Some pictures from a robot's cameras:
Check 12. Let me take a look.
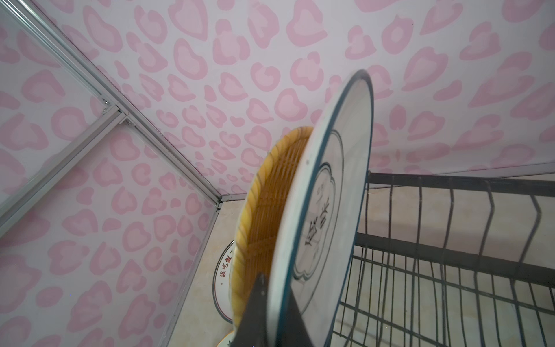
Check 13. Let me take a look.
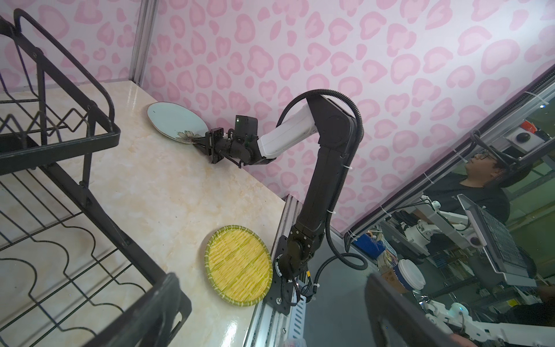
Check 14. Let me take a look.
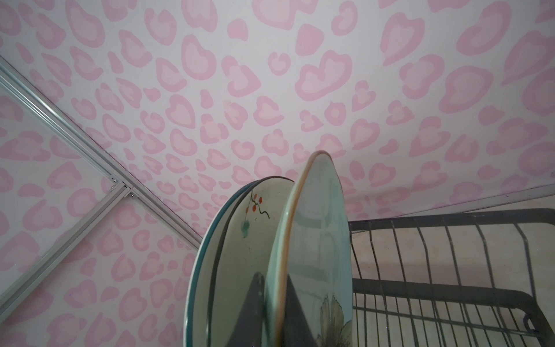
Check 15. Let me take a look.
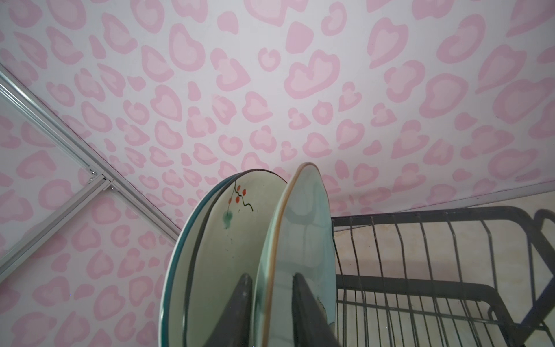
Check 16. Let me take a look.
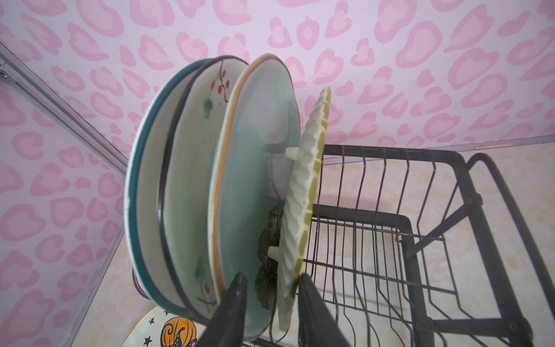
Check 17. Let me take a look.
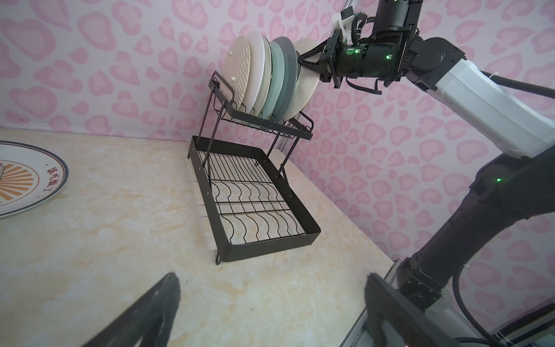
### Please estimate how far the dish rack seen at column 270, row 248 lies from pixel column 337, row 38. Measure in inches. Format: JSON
{"answer_in": 17}

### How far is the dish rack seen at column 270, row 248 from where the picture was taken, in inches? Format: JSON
{"answer_in": 17}

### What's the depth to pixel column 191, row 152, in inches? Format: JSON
{"answer_in": 24}

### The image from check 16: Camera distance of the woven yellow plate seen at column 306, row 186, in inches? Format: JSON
{"answer_in": 3}

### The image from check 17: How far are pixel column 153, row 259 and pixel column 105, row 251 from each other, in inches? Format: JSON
{"answer_in": 3}

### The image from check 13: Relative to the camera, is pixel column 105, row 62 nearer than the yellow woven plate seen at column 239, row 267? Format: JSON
{"answer": false}

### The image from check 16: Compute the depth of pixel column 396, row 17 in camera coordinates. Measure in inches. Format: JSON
{"answer_in": 13}

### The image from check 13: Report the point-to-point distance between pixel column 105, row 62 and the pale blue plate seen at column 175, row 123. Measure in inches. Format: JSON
{"answer_in": 10}

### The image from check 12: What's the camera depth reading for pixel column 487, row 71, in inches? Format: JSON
{"answer_in": 12}

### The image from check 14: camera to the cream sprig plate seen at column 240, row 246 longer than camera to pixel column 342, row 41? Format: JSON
{"answer": false}

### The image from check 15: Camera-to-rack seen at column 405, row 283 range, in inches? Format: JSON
{"answer_in": 13}

